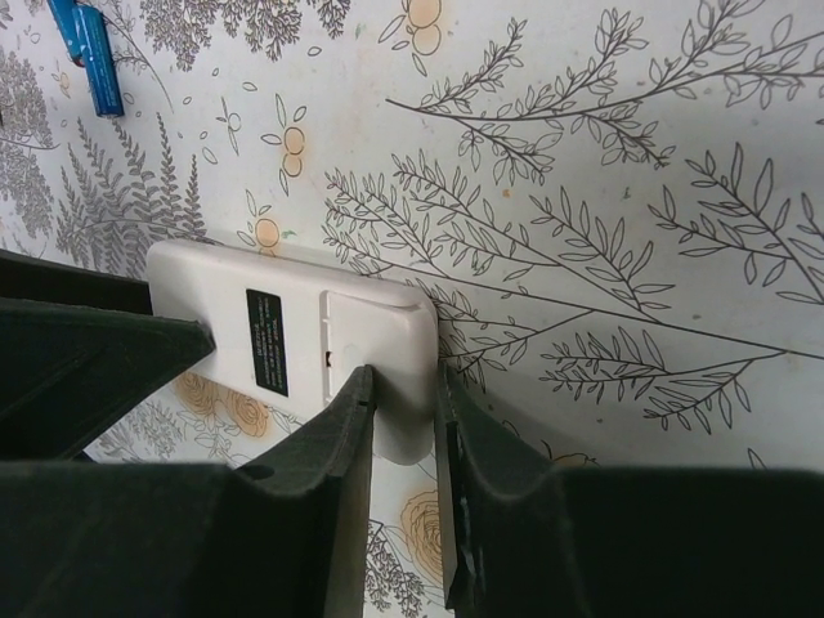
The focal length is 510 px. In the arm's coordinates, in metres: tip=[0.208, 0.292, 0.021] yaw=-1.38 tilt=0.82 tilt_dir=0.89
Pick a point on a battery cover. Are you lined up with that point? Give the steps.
Battery cover: pixel (372, 323)
Going straight down, the gripper lands at: (407, 379)
Offset right in the picture ~ -0.009 m
Offset up in the picture ~ 0.016 m
Picture right, in the arm's axes = (cos(yaw), sin(yaw)) = (cos(-1.38), sin(-1.38)) = (0.190, -0.982)
Picture up, in the arm's axes = (-sin(yaw), cos(yaw)) = (0.982, 0.190)
Move = offset right * picture right + offset up * picture up = -0.009 * (0.190, -0.982) + 0.016 * (0.982, 0.190) = (0.014, 0.012) m
New position = tip + move = (0.208, 0.292) + (0.014, 0.012) = (0.222, 0.304) m
Length of the move = sqrt(0.014**2 + 0.012**2) = 0.018 m
Lined up (within 0.02 m)? 0.018 < 0.02, so yes
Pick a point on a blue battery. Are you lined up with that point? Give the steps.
Blue battery: pixel (88, 45)
Going straight down, the gripper lands at: (407, 379)
Offset right in the picture ~ -0.165 m
Offset up in the picture ~ 0.110 m
Picture right, in the arm's axes = (cos(yaw), sin(yaw)) = (cos(-1.38), sin(-1.38)) = (0.190, -0.982)
Picture up, in the arm's axes = (-sin(yaw), cos(yaw)) = (0.982, 0.190)
Move = offset right * picture right + offset up * picture up = -0.165 * (0.190, -0.982) + 0.110 * (0.982, 0.190) = (0.077, 0.183) m
New position = tip + move = (0.208, 0.292) + (0.077, 0.183) = (0.285, 0.475) m
Length of the move = sqrt(0.077**2 + 0.183**2) = 0.199 m
Lined up (within 0.02 m)? 0.199 >= 0.02, so no
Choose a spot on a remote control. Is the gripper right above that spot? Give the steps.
Remote control: pixel (289, 341)
Going straight down, the gripper lands at: (407, 379)
Offset right in the picture ~ -0.043 m
Offset up in the picture ~ 0.004 m
Picture right, in the arm's axes = (cos(yaw), sin(yaw)) = (cos(-1.38), sin(-1.38)) = (0.190, -0.982)
Picture up, in the arm's axes = (-sin(yaw), cos(yaw)) = (0.982, 0.190)
Move = offset right * picture right + offset up * picture up = -0.043 * (0.190, -0.982) + 0.004 * (0.982, 0.190) = (-0.004, 0.043) m
New position = tip + move = (0.208, 0.292) + (-0.004, 0.043) = (0.204, 0.335) m
Length of the move = sqrt((-0.004)**2 + 0.043**2) = 0.043 m
Lined up (within 0.02 m)? 0.043 >= 0.02, so no
